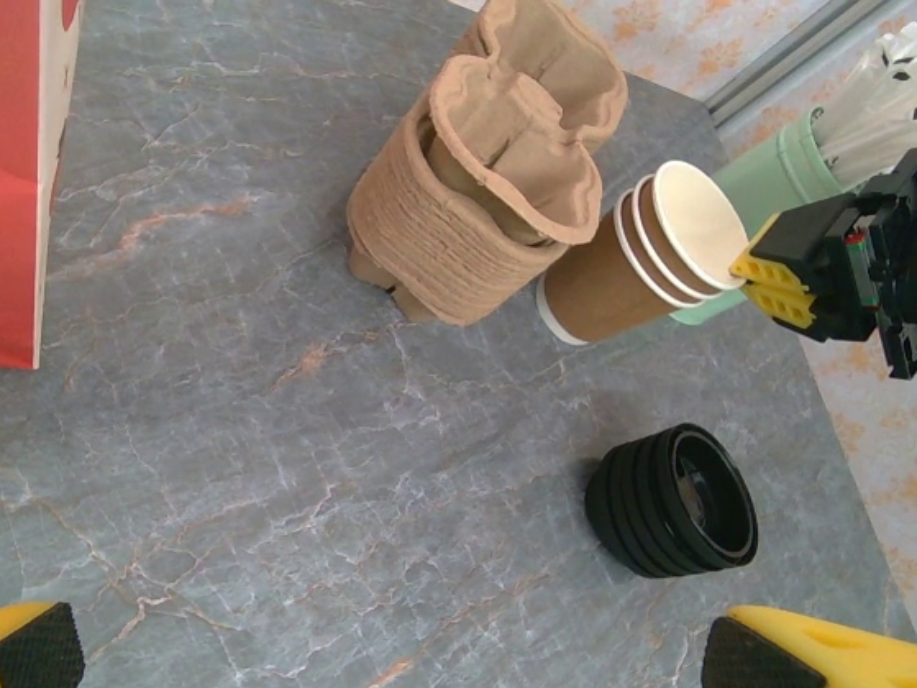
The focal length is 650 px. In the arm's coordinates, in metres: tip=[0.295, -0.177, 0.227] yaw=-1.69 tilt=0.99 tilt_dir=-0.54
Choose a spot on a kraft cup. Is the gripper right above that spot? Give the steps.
Kraft cup: at (696, 214)
Spot straight below the gripper: (121, 665)
Gap right in the image ≈ 0.280 m
Gap up in the image ≈ 0.259 m
Image right, in the arm's axes = (cos(yaw), sin(yaw)) = (cos(-1.69), sin(-1.69)) = (-0.119, -0.993)
Image up, in the arm's axes = (-sin(yaw), cos(yaw)) = (0.993, -0.119)
Move = gap right × image right + gap up × image up = 0.280 × (-0.119, -0.993) + 0.259 × (0.993, -0.119) = (0.224, -0.309) m
Target = tip + move = (0.295, -0.177) + (0.224, -0.309) = (0.519, -0.486) m
Length of the move = √(0.224² + (-0.309)²) = 0.382 m
Lined up (within 0.02 m)? 0.382 ≥ 0.02, so no
